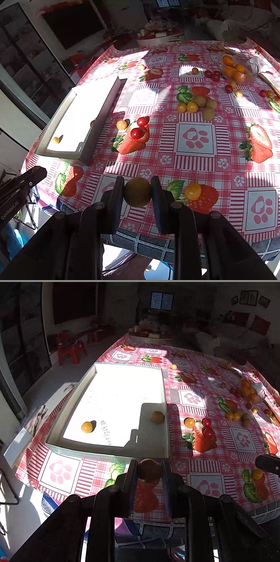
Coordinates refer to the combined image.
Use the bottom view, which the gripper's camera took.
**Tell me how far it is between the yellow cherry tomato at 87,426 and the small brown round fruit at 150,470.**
6.5 inches.

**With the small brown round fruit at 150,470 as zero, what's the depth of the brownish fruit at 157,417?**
5.8 inches.

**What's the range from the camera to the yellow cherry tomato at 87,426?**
9.0 inches.

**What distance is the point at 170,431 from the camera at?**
10.2 inches.

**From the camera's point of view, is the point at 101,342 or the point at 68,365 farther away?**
The point at 101,342.

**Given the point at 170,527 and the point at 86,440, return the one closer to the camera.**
The point at 170,527.

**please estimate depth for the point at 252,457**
8.5 inches.

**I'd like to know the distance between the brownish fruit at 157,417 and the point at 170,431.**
1.6 inches.

